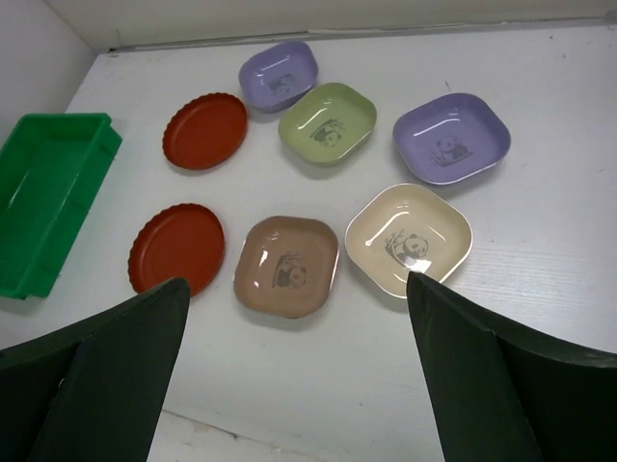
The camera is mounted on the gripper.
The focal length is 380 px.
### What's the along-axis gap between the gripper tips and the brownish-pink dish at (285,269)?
23.4 centimeters

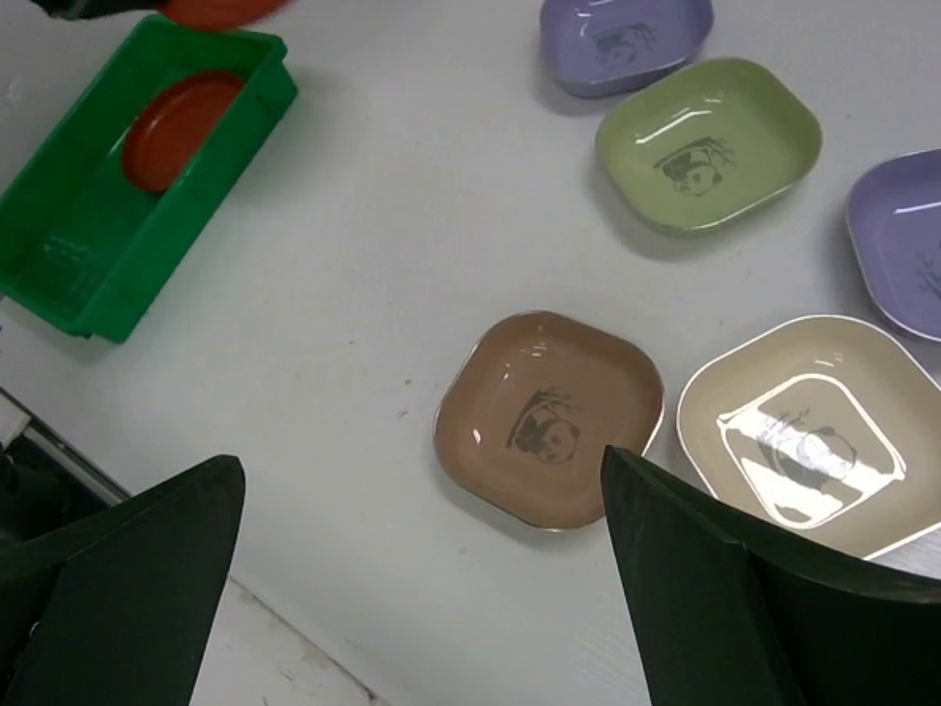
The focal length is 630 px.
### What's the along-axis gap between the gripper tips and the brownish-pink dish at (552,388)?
21.4 centimeters

